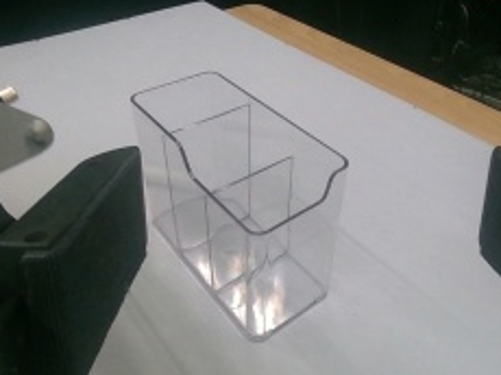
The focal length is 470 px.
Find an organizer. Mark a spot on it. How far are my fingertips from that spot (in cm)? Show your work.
Where the fingertips would meet: at (300, 180), depth ≈ 11.2 cm
Organizer: at (227, 142), depth ≈ 29.5 cm
Ahead = object depth - fingertip depth = 29.5 - 11.2 = 18.3 cm
Right of the fingertips ≈ -3.1 cm
Down from the fingertips ≈ -1.0 cm
Distance = √(ahead² + right² + down²) = √(18.3² + (-3.1)² + (-1.0)²) = 18.6 cm
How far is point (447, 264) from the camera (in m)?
0.312
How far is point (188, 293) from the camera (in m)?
0.289
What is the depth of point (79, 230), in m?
0.068
